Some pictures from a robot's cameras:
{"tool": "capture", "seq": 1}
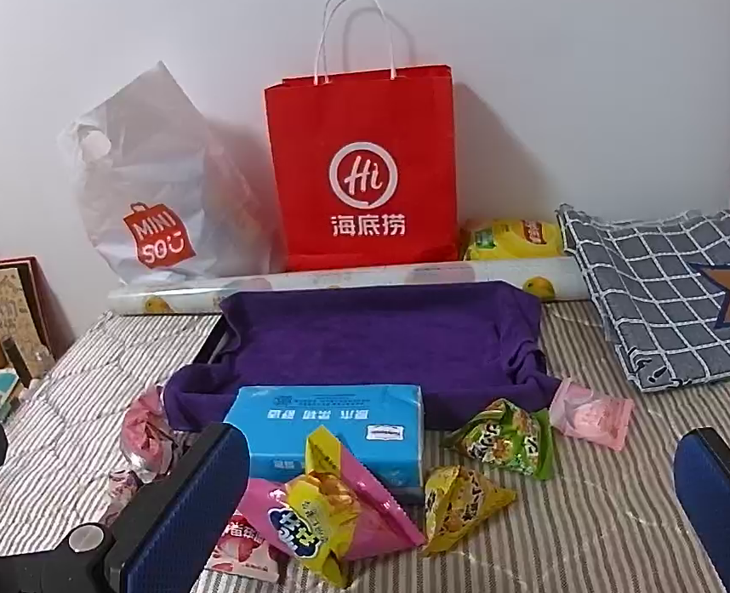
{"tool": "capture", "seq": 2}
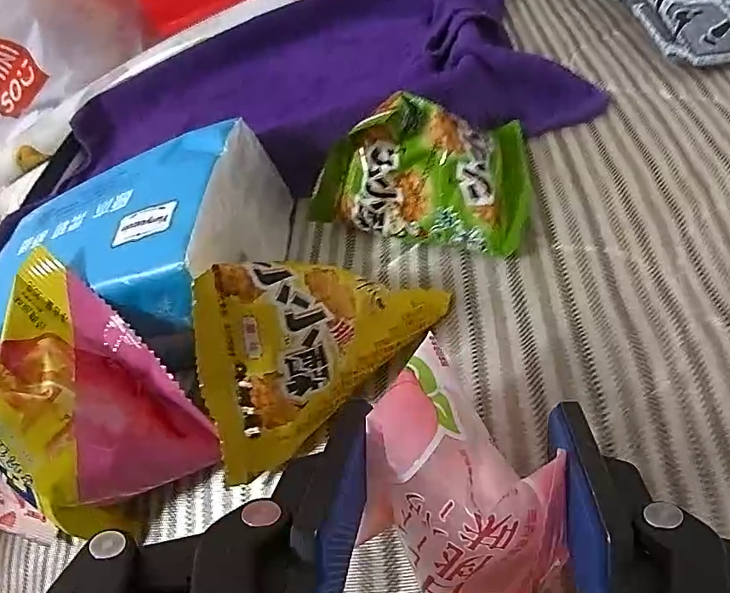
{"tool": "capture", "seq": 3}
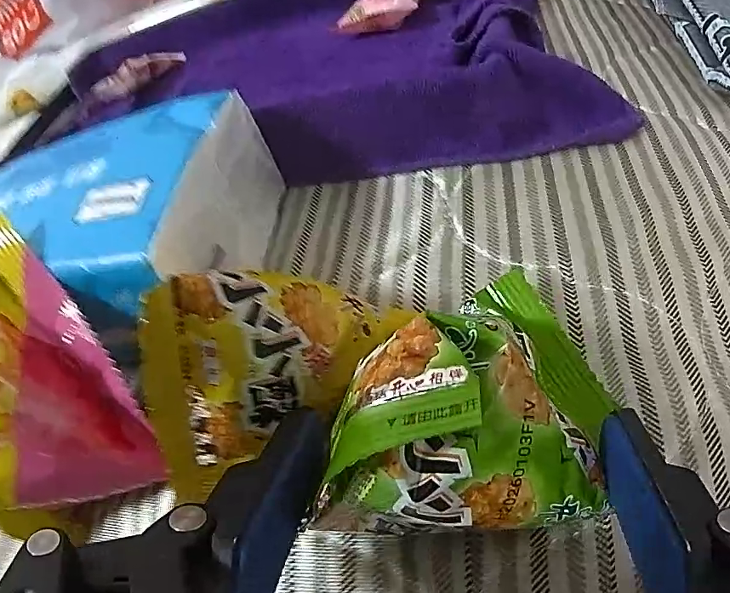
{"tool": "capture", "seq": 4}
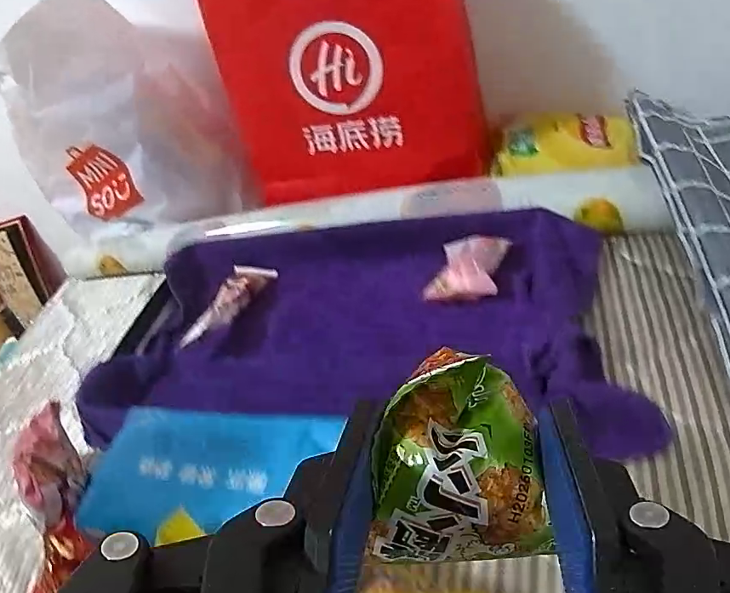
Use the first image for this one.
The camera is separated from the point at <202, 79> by 69.3 centimeters.
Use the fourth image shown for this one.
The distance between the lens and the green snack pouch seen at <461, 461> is 10.0 centimeters.
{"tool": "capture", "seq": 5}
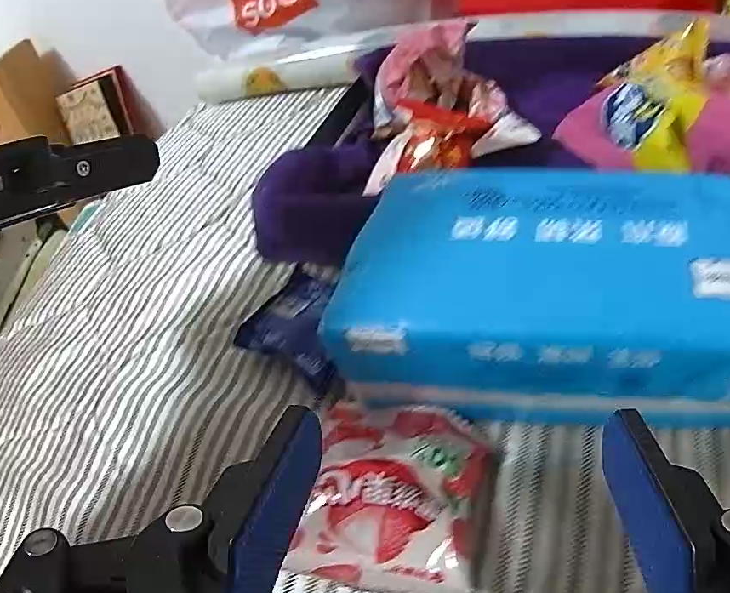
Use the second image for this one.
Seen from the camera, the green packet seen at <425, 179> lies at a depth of 17.9 centimeters.
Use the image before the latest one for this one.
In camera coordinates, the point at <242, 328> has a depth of 41.5 centimeters.
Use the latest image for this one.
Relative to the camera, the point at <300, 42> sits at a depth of 44.4 centimeters.
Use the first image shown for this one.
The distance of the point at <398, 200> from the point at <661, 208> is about 41.4 centimeters.
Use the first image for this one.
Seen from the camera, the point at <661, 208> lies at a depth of 70.1 centimeters.
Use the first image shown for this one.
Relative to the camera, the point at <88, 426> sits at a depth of 49.3 centimeters.
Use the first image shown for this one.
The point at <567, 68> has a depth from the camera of 62.2 centimeters.
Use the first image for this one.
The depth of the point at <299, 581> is 32.3 centimeters.
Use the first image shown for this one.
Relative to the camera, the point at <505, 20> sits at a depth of 60.3 centimeters.
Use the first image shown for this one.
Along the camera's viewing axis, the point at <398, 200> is 63.5 centimeters out.
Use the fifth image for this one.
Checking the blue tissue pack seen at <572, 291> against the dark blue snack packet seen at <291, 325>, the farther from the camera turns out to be the dark blue snack packet.
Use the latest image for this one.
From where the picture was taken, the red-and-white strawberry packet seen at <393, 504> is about 15.4 centimeters away.
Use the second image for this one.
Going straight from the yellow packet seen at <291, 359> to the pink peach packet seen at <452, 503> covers 6.2 centimeters.
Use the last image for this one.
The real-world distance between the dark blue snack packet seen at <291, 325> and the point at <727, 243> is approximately 17.8 centimeters.
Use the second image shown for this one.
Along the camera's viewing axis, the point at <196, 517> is 16.2 centimeters out.
